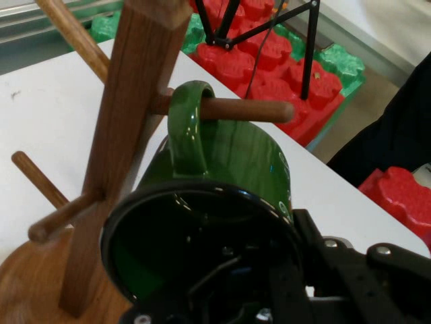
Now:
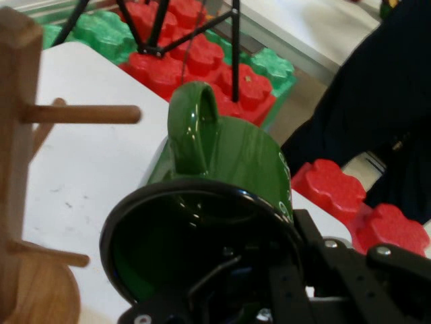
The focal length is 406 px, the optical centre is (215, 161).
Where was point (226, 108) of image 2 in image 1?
[294, 105]
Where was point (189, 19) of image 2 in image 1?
[257, 11]
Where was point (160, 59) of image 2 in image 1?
[228, 51]
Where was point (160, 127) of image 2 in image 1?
hidden
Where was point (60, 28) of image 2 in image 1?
hidden
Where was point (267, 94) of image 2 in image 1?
[336, 92]
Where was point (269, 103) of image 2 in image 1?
[337, 102]
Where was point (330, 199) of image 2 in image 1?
[404, 211]
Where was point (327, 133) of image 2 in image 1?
[396, 138]
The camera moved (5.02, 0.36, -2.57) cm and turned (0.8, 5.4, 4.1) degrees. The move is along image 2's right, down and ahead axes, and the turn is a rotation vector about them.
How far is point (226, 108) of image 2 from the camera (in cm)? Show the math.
In image 1: (294, 105)
Lens distortion: small
Corrected for the turn = (294, 105) rotated by (-0.8, -5.4, -4.1) degrees = (251, 107)
Parallax in x = 251 - 226 = 25 px
Pixels from centre = 251 - 215 = 36 px
Depth = (focal length · move right - pixels from centre · move ahead) / parallax = (406 · 5.02 - 36 · (-2.57)) / 25 = (2038.12 - (-92.52)) / 25 = 2130.64 / 25 = 85.2 cm
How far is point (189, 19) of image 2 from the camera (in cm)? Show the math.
In image 1: (257, 11)
Lens distortion: small
Corrected for the turn = (257, 11) rotated by (-0.8, -5.4, -4.1) degrees = (208, 17)
Parallax in x = 208 - 189 = 19 px
Pixels from centre = 208 - 215 = -7 px
Depth = (focal length · move right - pixels from centre · move ahead) / parallax = (406 · 5.02 - (-7) · (-2.57)) / 19 = (2038.12 - 17.99) / 19 = 2020.13 / 19 = 106.3 cm
